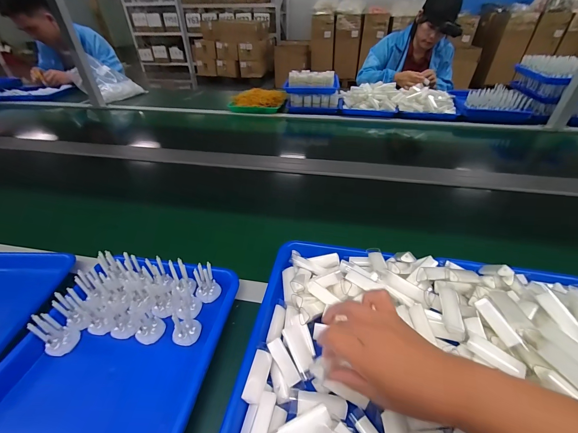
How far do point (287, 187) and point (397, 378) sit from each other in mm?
2688

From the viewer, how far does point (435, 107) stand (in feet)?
3.46

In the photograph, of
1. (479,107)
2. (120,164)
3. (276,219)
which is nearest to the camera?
(479,107)

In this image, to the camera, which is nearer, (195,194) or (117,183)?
(117,183)

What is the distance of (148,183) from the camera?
202.1 cm

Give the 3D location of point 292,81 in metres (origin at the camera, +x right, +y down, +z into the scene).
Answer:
(0.016, -0.583, 1.144)

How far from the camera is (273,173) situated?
270.5cm

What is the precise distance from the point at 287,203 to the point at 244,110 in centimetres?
180.7

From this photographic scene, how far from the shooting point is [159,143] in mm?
2158

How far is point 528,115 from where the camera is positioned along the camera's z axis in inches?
39.47

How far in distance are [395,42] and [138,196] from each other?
1.92m

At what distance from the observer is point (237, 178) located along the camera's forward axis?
8.192 ft

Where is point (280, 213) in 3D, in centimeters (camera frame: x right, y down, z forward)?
(-9.6, -3.3, 292.2)

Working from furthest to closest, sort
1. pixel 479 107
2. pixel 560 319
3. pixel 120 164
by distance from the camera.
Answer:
1. pixel 120 164
2. pixel 479 107
3. pixel 560 319

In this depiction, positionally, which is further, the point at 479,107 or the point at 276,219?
the point at 276,219

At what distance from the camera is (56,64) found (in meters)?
1.59

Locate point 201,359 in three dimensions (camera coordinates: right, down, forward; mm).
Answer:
(-106, 175, 324)

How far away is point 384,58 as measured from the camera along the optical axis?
139.4 centimetres

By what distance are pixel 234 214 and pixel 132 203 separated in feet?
3.13

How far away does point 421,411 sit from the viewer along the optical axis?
21.2cm

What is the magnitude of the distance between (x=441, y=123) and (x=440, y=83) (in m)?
0.47

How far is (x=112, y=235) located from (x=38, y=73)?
1.00 meters

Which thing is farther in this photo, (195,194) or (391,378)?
(195,194)
